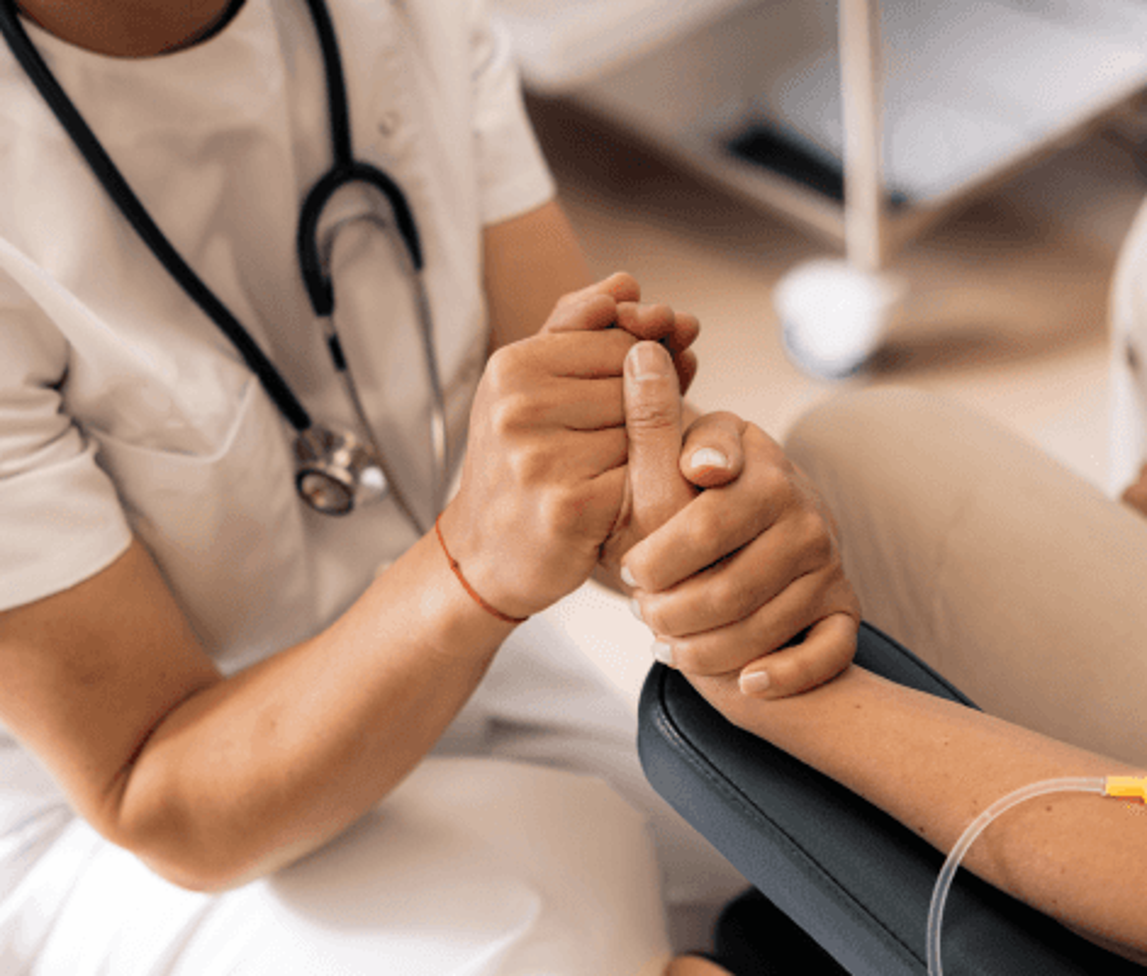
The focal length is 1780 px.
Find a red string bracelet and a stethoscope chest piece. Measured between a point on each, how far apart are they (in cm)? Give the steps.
Red string bracelet: at (466, 585), depth ≈ 73.1 cm
Stethoscope chest piece: at (337, 470), depth ≈ 84.5 cm
Gap in the image plane ≈ 8.3 cm
Depth gap = 84.5 - 73.1 = 11.4 cm
Distance = √(gap in the image plane² + depth gap²) = √(8.3² + 11.4²) = 14.1 cm
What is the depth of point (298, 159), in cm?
83.6
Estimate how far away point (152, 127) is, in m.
0.774
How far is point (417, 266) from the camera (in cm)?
86.6
